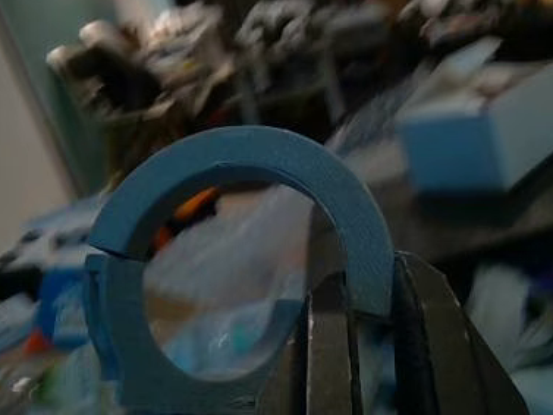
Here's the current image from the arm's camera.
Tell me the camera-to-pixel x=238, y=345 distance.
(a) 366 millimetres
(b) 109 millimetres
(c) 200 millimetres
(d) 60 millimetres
a
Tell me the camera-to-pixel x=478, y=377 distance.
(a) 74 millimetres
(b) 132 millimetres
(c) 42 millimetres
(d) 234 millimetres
a
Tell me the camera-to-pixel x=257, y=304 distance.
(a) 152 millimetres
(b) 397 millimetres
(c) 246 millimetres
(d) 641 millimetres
b
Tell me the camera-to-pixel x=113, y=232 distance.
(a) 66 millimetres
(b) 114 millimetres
b
